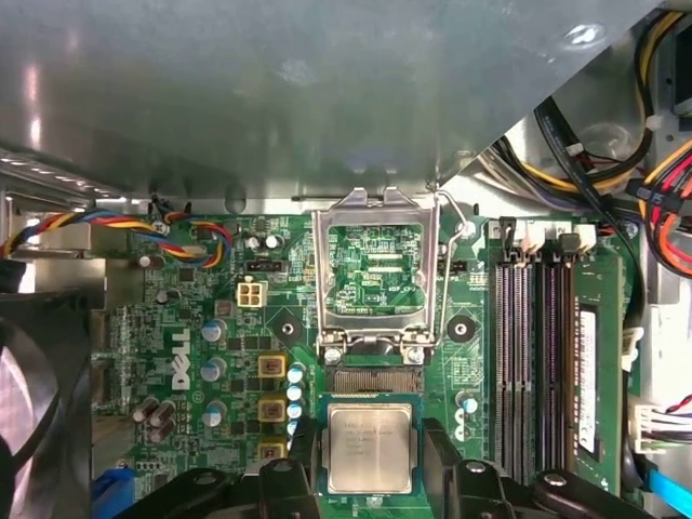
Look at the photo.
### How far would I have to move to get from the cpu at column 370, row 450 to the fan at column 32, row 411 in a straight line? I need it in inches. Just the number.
4.2

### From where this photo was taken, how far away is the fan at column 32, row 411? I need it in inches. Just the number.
4.8

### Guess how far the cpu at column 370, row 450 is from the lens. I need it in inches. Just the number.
6.0

